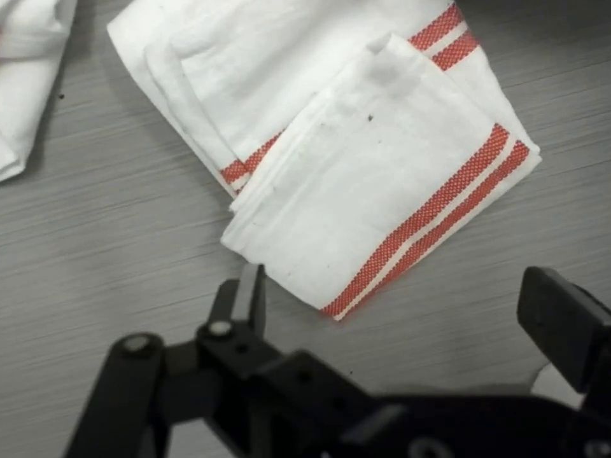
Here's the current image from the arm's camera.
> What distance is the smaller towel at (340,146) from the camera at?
The depth of the smaller towel at (340,146) is 24.6 cm.
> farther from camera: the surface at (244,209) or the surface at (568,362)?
Comparing the surface at (568,362) and the surface at (244,209), the more distant object is the surface at (244,209).
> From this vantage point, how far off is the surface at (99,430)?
The surface at (99,430) appears at a camera distance of 8.2 cm.
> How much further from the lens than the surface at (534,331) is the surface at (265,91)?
The depth gap between the surface at (534,331) and the farther surface at (265,91) is 8.9 cm.
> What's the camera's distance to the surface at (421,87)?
As far as I can tell, the surface at (421,87) is 23.3 cm from the camera.
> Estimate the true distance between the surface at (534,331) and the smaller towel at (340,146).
The Euclidean distance from the surface at (534,331) to the smaller towel at (340,146) measures 13.3 cm.
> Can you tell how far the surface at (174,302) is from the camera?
The range from the camera to the surface at (174,302) is 28.8 cm.
